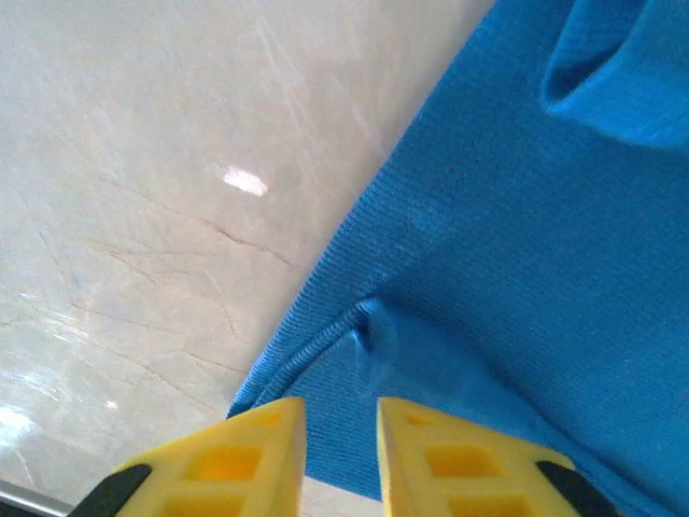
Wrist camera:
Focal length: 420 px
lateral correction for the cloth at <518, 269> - Right
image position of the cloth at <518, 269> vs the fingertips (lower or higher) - Higher
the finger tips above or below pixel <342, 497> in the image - Above
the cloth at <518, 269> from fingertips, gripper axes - Right 1.7 inches, then up 1.0 inches, then forward 1.0 inches
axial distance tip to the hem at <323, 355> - 1.2 inches
